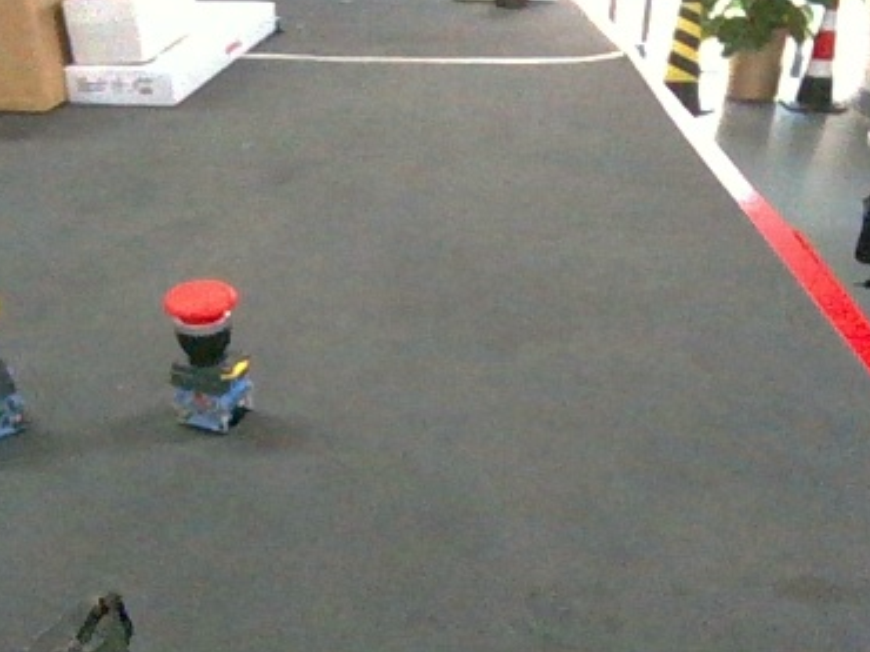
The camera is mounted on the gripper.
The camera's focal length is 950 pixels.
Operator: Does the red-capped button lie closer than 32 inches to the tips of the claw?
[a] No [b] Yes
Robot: [b] Yes
